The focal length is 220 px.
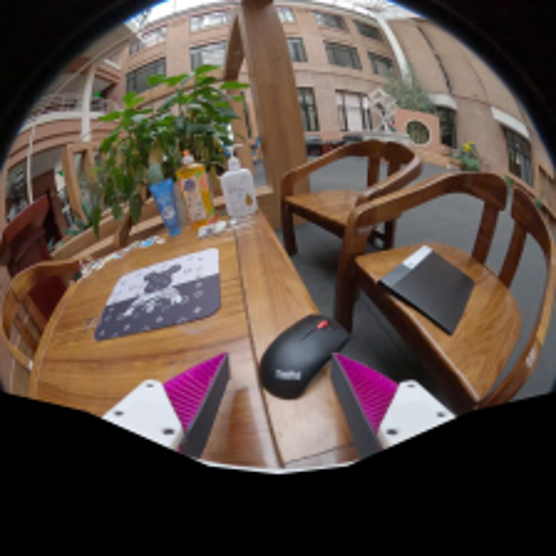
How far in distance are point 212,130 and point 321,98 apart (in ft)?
21.42

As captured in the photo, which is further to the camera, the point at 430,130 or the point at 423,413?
the point at 430,130

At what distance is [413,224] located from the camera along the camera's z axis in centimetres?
171.6

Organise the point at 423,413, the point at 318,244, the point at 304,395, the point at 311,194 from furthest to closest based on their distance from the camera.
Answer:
the point at 318,244 → the point at 311,194 → the point at 304,395 → the point at 423,413

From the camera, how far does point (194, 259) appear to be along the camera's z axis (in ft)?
1.38

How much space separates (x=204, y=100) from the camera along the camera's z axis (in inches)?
24.86

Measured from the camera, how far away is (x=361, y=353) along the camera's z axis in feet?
2.67

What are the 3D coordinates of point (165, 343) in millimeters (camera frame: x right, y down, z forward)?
(-150, 88, 251)

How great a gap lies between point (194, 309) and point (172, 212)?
37.3 centimetres

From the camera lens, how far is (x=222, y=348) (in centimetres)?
24.0

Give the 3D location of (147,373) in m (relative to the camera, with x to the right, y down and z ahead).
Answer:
(-0.161, 0.118, 0.212)

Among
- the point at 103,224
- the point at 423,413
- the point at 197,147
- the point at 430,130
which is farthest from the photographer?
the point at 430,130

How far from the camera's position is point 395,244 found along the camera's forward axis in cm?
145.8

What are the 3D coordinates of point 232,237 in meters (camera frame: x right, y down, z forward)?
(-0.105, -0.092, 0.481)

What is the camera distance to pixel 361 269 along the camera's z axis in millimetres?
602

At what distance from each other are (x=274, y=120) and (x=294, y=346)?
5.410 feet

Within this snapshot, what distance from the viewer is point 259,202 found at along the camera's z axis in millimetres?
1663

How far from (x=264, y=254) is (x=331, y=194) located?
0.99m

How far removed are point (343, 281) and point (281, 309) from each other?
484 mm

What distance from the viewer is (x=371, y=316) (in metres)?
0.96

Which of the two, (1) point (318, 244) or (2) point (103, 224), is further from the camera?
(2) point (103, 224)

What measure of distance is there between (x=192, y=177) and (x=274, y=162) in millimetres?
1213

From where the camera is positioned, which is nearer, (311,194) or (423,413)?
(423,413)
